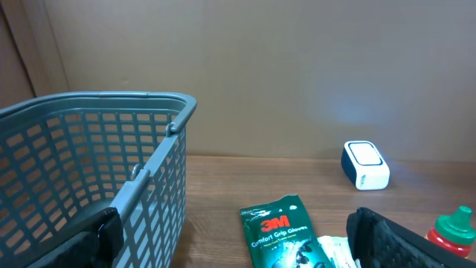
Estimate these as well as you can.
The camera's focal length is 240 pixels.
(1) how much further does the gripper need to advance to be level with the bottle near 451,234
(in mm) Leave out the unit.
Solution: 157
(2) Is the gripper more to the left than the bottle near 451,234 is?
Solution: yes
